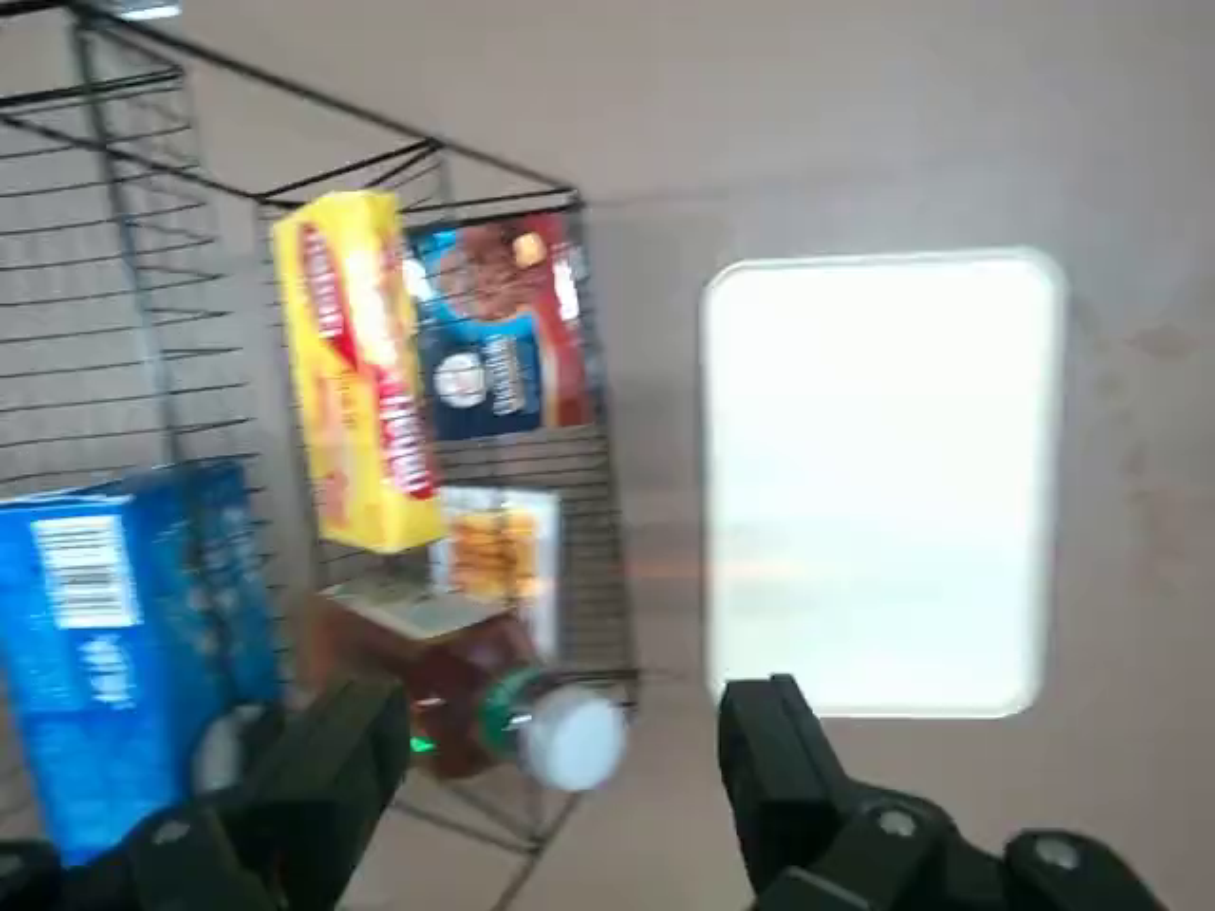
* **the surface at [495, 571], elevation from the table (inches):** 1.9
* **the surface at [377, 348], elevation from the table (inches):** 8.5
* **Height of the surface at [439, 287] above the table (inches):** 2.3
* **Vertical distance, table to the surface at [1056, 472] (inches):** 0.0
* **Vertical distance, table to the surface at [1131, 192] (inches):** 0.0
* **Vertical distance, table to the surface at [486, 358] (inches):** 2.4
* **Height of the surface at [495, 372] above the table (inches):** 2.4
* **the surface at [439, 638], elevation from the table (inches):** 11.2
